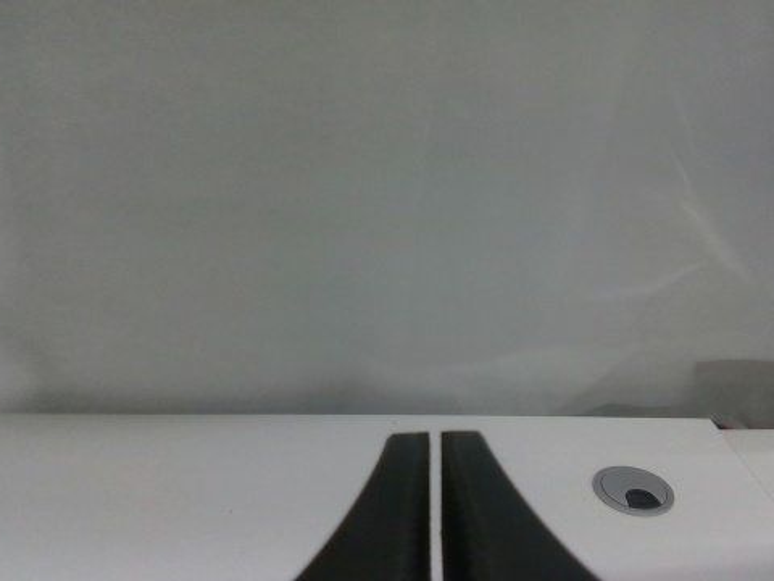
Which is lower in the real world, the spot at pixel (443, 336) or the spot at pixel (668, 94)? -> the spot at pixel (443, 336)
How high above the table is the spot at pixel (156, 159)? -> 0.209 m
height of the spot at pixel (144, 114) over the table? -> 0.241 m
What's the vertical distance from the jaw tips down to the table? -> 0.241 m
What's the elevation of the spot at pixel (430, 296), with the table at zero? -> 0.102 m
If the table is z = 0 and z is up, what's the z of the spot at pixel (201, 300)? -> 0.096 m
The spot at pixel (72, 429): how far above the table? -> 0.000 m
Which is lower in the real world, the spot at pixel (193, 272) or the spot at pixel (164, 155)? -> the spot at pixel (193, 272)
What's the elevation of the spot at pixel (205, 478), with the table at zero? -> 0.000 m
